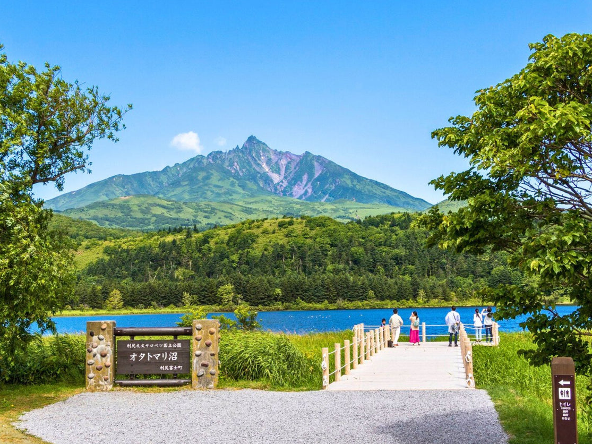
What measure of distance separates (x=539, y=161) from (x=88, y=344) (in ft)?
39.3

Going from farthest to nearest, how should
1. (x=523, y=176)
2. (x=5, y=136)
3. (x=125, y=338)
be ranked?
1. (x=125, y=338)
2. (x=5, y=136)
3. (x=523, y=176)

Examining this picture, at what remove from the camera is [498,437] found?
9.53m

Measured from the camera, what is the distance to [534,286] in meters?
8.15

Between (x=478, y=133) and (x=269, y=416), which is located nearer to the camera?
(x=478, y=133)

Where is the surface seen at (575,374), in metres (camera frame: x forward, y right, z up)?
(6.81, 3.23, -1.76)

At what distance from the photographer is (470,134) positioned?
27.2 feet

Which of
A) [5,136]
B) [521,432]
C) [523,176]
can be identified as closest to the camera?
[523,176]

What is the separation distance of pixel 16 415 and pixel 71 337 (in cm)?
558

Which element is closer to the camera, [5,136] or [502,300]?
[502,300]

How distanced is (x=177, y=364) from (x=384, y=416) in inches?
242

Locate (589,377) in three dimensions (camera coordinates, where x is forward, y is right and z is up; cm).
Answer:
(714, 356, -189)

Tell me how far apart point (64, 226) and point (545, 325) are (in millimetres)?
13001

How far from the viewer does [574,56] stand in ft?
24.1

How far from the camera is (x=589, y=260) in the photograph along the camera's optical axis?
6451 millimetres

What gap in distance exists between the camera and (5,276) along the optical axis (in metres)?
11.7

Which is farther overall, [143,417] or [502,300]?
[143,417]

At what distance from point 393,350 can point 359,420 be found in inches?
562

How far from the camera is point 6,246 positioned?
11924 mm

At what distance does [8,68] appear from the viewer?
14183 mm

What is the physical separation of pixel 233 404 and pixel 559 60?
30.4 ft

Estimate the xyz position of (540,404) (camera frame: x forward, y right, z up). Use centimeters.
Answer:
(1212, 504, -377)

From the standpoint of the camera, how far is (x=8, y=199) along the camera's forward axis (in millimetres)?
12516
